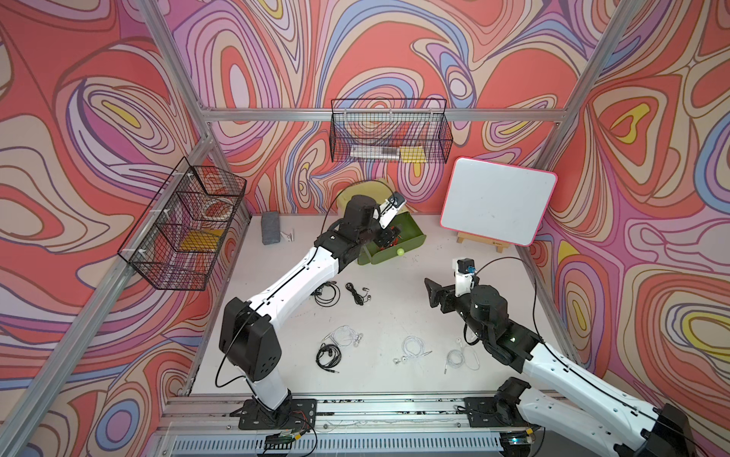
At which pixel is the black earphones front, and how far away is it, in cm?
(329, 355), 84.4 cm
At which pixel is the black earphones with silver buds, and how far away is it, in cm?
(359, 300), 95.3 cm
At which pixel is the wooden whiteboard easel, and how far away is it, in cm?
(499, 245), 106.8 cm
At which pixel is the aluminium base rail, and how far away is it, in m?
(346, 424), 0.740 m
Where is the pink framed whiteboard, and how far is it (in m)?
(502, 205), 1.010 m
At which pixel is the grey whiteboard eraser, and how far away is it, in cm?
(270, 221), 116.6 cm
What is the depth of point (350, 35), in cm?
76.9
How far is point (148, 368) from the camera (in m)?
0.713
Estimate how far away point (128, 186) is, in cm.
65.0
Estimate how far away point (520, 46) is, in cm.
78.2
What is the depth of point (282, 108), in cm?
90.6
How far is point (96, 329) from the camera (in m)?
0.540
